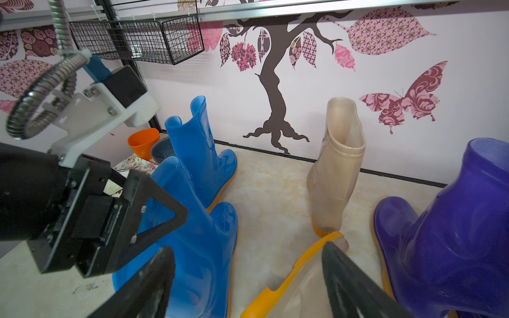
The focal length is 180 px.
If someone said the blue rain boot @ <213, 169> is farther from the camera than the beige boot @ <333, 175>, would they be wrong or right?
Right.
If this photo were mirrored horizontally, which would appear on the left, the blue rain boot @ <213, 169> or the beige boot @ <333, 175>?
The beige boot.
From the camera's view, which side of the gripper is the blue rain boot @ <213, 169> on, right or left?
Left.
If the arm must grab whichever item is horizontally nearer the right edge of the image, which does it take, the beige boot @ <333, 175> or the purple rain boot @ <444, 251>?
The purple rain boot.
